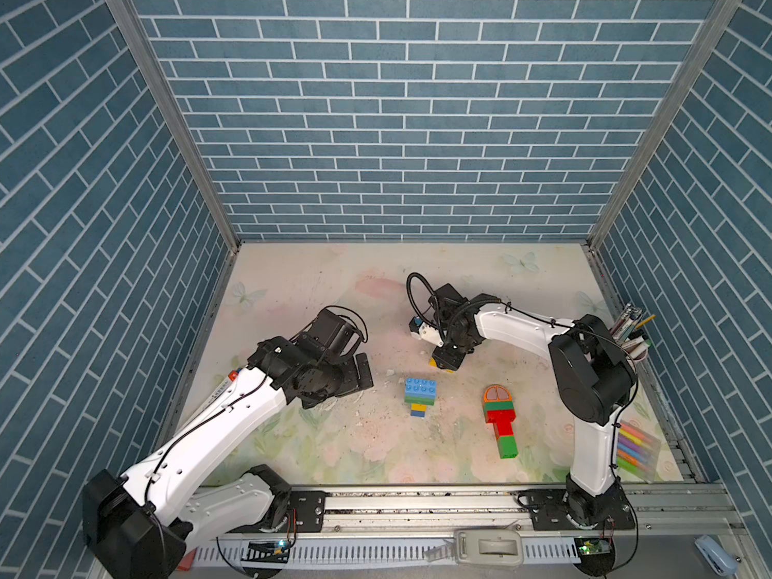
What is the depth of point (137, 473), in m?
0.407
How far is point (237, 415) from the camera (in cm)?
46.1
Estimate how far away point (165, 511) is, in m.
0.391
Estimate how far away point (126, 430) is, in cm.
77.8
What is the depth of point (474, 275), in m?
1.154
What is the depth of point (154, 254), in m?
0.867
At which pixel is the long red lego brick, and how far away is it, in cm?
(494, 415), 86.0 cm
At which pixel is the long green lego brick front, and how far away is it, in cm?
(489, 407), 89.4 cm
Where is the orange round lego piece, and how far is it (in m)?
(493, 393), 0.886 m
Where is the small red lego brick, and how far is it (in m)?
(505, 426), 0.845 m
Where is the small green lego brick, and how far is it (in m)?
(508, 445), 0.821 m
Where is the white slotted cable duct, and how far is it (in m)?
(413, 550), 0.717 m
